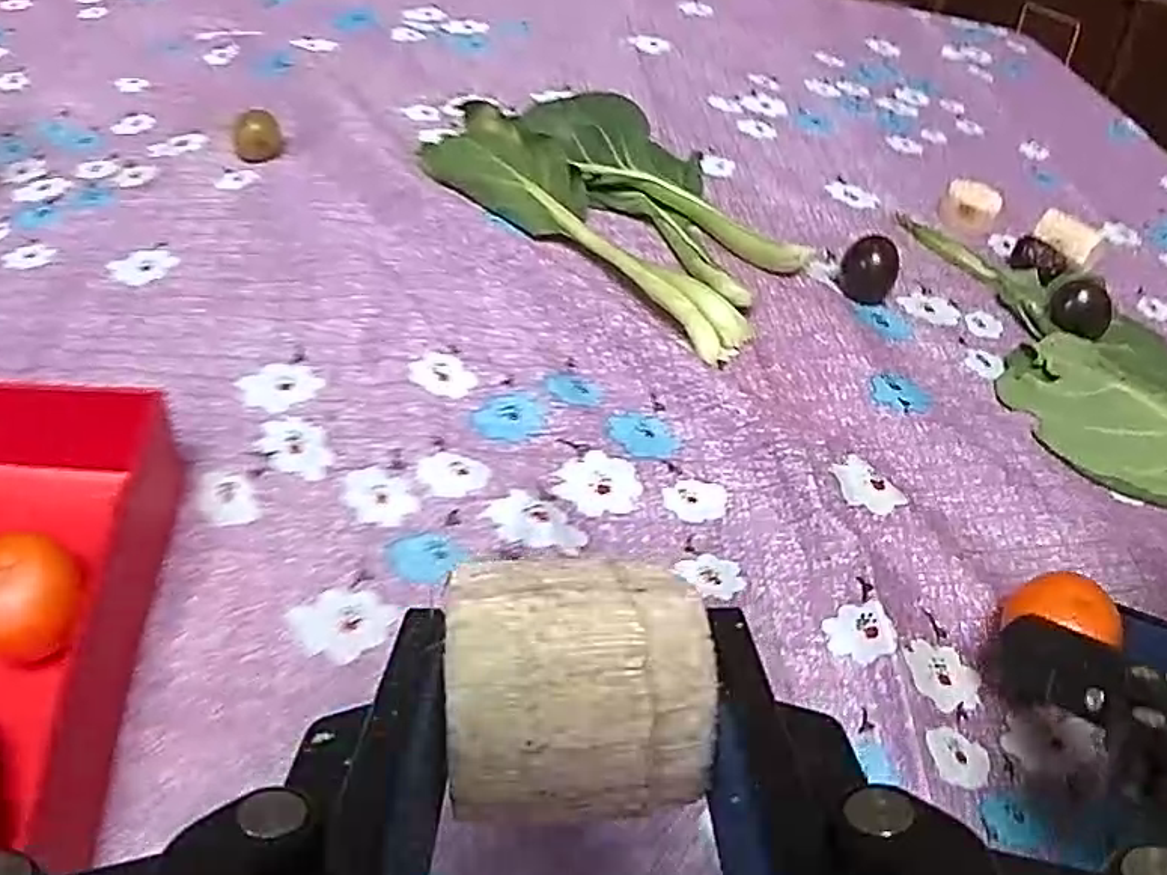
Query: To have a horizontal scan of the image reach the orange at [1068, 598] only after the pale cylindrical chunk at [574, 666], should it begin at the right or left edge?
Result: left
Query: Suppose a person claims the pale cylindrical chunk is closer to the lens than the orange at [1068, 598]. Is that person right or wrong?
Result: right
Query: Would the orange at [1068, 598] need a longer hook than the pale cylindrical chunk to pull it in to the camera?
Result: yes
